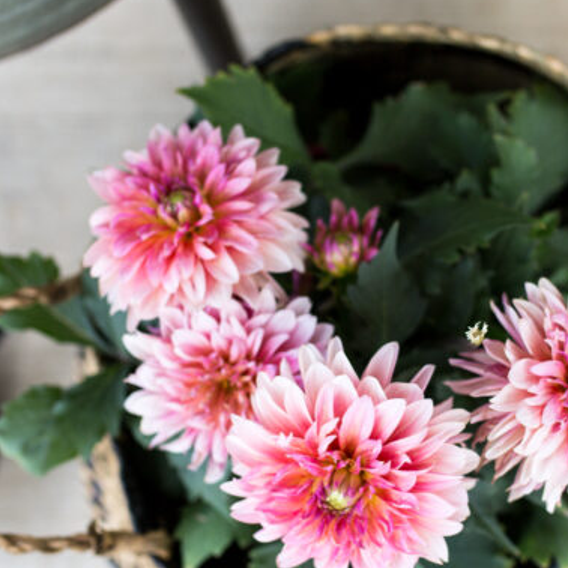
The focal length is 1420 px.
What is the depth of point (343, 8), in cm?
127.7
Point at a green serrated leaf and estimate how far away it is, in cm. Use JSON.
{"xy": [424, 134], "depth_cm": 86.4}
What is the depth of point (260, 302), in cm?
70.6
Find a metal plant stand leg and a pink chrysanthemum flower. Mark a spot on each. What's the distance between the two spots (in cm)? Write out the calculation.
Metal plant stand leg: at (200, 3), depth ≈ 107.3 cm
Pink chrysanthemum flower: at (353, 468), depth ≈ 64.6 cm
Offset in the image plane ≈ 33.5 cm
Depth offset = 107.3 - 64.6 = 42.7 cm
Distance = sqrt(offset in the image plane^2 + depth offset^2) = sqrt(33.5^2 + 42.7^2) = 54.3 cm
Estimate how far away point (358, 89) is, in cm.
98.1
